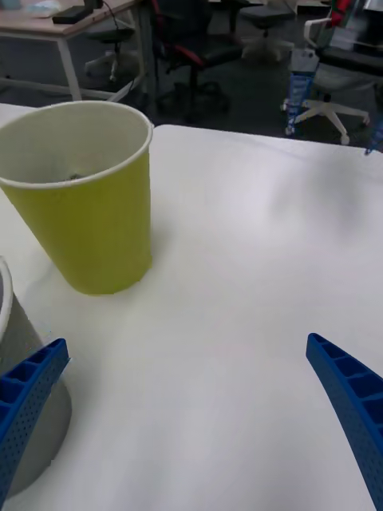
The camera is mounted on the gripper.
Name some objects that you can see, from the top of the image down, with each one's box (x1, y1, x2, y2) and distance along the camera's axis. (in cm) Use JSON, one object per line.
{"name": "black office chair", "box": [151, 0, 243, 122], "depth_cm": 229.4}
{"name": "white desk", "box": [0, 0, 148, 101], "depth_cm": 180.5}
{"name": "black electronic device", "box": [93, 0, 104, 9], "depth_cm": 193.0}
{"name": "black electronic device", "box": [52, 6, 93, 25], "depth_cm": 180.6}
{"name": "white office chair", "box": [85, 11, 138, 82], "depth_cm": 240.8}
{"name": "yellow-green paper cup", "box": [0, 101, 152, 294], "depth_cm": 51.0}
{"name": "white desk", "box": [0, 126, 383, 511], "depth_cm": 40.3}
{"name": "gray cup", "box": [0, 257, 72, 497], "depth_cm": 24.8}

